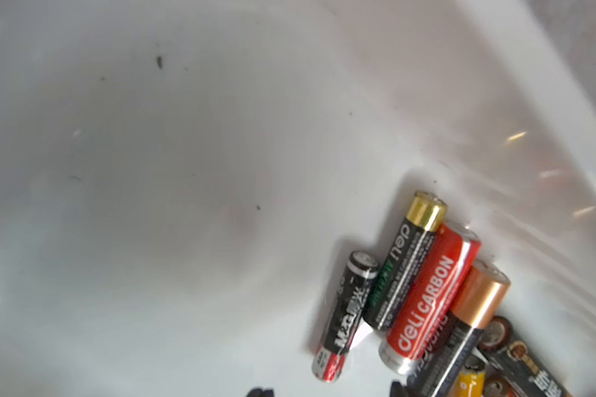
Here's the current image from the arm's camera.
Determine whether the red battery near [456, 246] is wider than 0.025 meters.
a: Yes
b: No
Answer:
b
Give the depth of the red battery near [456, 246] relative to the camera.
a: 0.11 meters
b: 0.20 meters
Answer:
a
